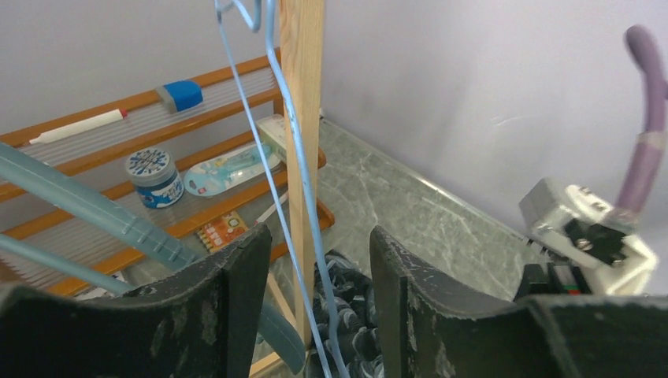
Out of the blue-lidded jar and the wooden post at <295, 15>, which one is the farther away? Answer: blue-lidded jar
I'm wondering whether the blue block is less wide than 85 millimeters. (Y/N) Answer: Y
